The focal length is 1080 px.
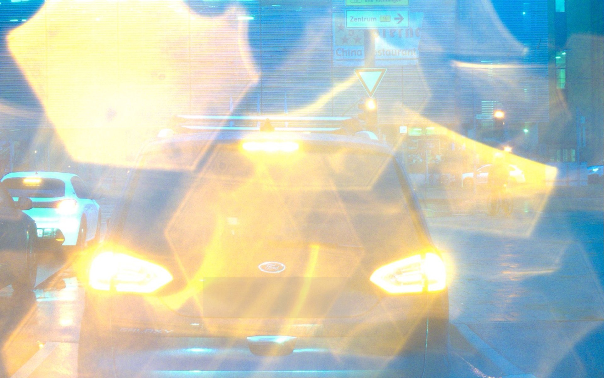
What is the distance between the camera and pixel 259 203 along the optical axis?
185 inches

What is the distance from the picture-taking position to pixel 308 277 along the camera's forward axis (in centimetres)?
470

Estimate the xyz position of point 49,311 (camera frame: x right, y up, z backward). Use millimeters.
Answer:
(-4116, -2062, -17709)

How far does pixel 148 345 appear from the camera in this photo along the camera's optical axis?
15.4ft

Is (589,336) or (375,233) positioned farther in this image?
(589,336)

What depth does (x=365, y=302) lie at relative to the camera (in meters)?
4.70

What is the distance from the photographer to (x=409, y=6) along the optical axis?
27.0 m

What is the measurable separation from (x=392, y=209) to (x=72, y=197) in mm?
13799

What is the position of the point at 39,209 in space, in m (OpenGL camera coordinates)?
(-4.28, -0.40, -17.75)

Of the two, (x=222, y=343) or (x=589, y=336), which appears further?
(x=589, y=336)

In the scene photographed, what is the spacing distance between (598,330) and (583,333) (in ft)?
0.94

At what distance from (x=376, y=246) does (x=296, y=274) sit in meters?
0.38

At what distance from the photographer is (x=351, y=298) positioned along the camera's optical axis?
4.75 metres

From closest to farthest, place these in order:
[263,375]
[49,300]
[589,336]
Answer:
[263,375], [589,336], [49,300]

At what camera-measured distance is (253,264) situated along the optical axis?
472 cm

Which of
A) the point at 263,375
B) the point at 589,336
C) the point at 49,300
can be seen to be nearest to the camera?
the point at 263,375

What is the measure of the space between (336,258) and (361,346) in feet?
1.30

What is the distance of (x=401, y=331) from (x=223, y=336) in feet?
2.55

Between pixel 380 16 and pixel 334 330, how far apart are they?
75.2 feet

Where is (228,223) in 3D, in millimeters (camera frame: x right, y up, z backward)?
(-315, -168, -4746)

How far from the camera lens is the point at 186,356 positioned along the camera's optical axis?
15.4ft

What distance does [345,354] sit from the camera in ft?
15.3

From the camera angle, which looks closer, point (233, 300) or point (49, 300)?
point (233, 300)
